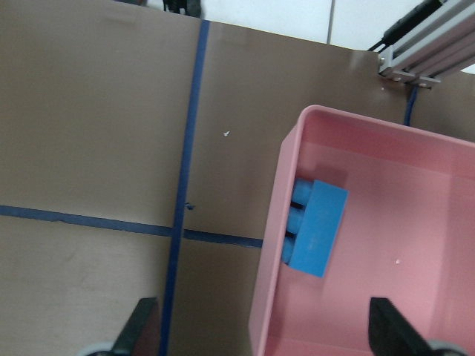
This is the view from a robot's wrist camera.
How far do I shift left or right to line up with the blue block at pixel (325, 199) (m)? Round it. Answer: Right 0.08 meters
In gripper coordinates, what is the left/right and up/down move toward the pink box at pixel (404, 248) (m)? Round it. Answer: Right 0.18 meters and down 0.05 meters
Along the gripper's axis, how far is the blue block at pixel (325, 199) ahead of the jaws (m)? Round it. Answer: ~0.19 meters
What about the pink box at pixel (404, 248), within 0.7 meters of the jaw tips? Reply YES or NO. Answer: YES
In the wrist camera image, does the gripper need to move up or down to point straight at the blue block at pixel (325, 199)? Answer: Up
